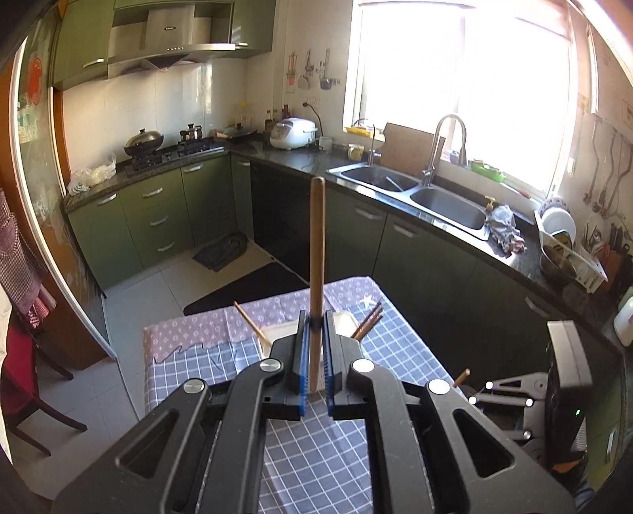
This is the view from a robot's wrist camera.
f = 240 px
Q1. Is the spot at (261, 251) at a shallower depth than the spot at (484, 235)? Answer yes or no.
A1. no

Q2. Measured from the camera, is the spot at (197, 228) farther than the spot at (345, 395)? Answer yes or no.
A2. yes

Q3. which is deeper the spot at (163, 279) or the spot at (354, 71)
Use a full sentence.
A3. Seen from the camera, of the spot at (163, 279) and the spot at (354, 71) the further one is the spot at (163, 279).

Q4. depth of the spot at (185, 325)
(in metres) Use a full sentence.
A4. The spot at (185, 325) has a depth from the camera of 0.49 metres.

